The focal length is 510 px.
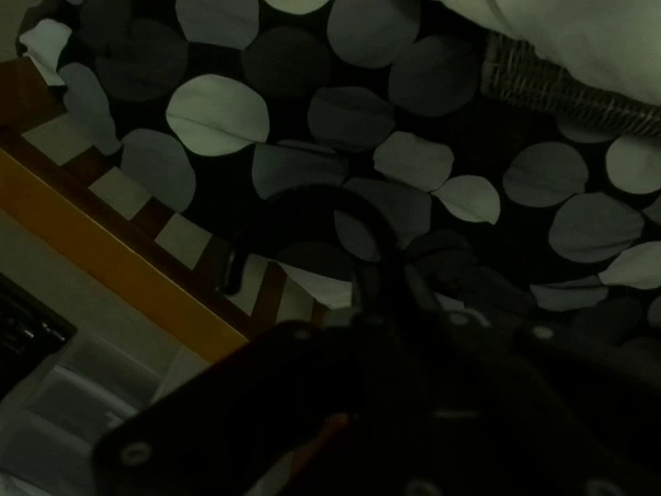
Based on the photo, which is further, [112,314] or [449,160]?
[112,314]

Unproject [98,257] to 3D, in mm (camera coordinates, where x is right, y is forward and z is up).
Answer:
(-251, 529, -11)

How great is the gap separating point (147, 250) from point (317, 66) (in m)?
0.276

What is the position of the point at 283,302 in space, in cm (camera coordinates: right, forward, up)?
(-7.1, 74.5, -8.0)

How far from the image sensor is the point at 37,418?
4.712ft

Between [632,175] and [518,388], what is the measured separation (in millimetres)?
582

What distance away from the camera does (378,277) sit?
0.159 m

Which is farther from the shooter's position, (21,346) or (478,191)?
(21,346)

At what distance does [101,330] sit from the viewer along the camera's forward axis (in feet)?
5.889

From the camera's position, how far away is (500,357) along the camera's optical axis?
0.358 ft

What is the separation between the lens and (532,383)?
99mm

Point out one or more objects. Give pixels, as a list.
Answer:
- hook (323, 195)

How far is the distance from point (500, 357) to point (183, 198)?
549 mm

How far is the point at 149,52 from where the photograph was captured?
21.78 inches

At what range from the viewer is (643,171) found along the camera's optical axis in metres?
0.583

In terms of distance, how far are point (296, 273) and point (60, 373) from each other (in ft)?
4.119

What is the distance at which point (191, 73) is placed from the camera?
0.552 metres
